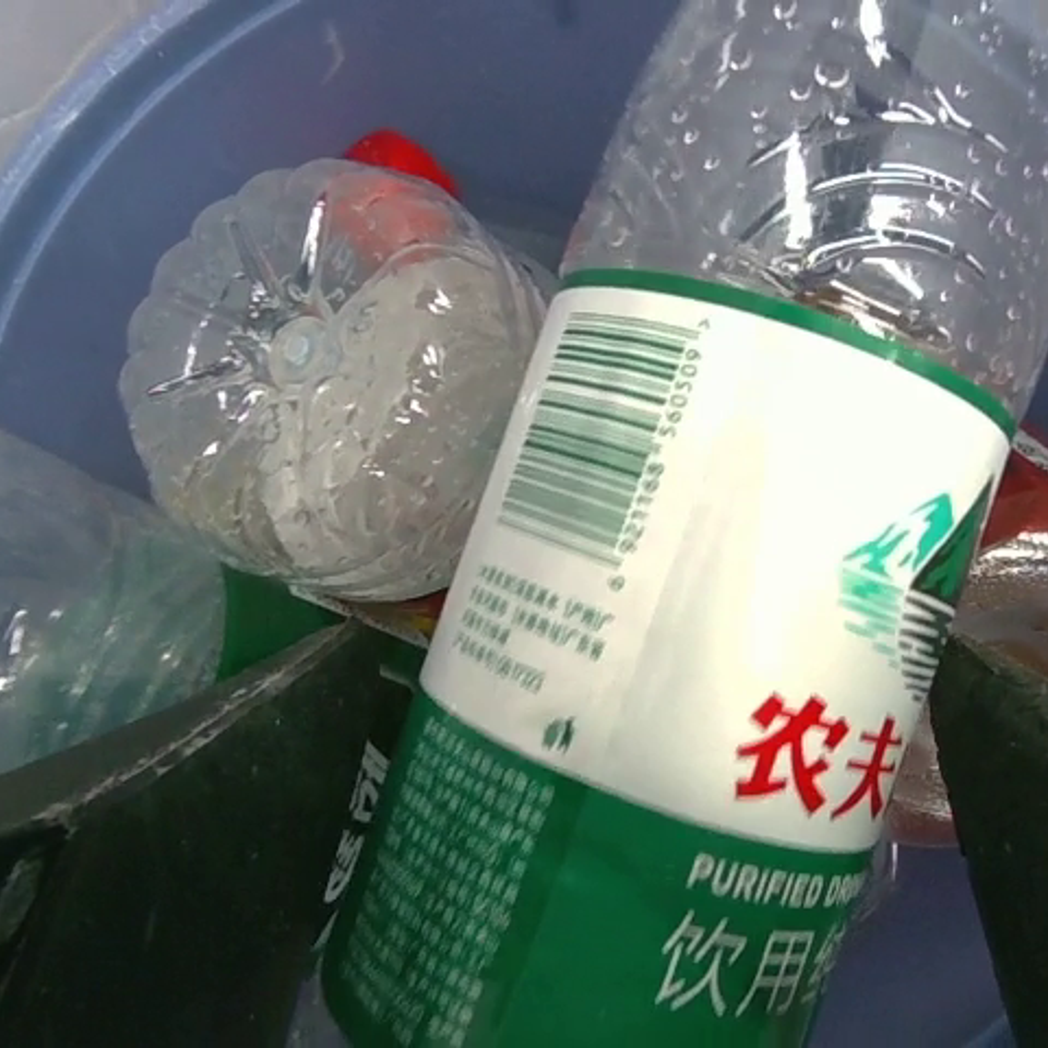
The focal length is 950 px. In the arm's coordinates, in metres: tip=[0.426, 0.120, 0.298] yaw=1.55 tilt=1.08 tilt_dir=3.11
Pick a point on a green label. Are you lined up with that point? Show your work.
Green label: at (564, 918)
Spot straight below the gripper: (647, 651)
Offset right in the image ≈ -0.008 m
Offset up in the image ≈ -0.032 m
Image right, in the arm's axes = (cos(yaw), sin(yaw)) = (cos(1.55), sin(1.55)) = (0.021, 1.000)
Image up, in the arm's axes = (-sin(yaw), cos(yaw)) = (-1.000, 0.021)
Move = offset right × image right + offset up × image up = -0.008 × (0.021, 1.000) + (-0.032) × (-1.000, 0.021) = (0.032, -0.009) m
Target = tip + move = (0.426, 0.120) + (0.032, -0.009) = (0.458, 0.111) m
Distance to move = √(0.032² + (-0.009)²) = 0.033 m
Lined up (within 0.02 m)? 0.033 ≥ 0.02, so no
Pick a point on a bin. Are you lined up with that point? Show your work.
Bin: at (243, 86)
Spot straight below the gripper: (647, 651)
Offset right in the image ≈ -0.085 m
Offset up in the image ≈ 0.118 m
Image right, in the arm's axes = (cos(yaw), sin(yaw)) = (cos(1.55), sin(1.55)) = (0.021, 1.000)
Image up, in the arm's axes = (-sin(yaw), cos(yaw)) = (-1.000, 0.021)
Move = offset right × image right + offset up × image up = -0.085 × (0.021, 1.000) + 0.118 × (-1.000, 0.021) = (-0.120, -0.083) m
Target = tip + move = (0.426, 0.120) + (-0.120, -0.083) = (0.306, 0.037) m
Distance to move = √((-0.120)² + (-0.083)²) = 0.146 m
Lined up (within 0.02 m)? 0.146 ≥ 0.02, so no
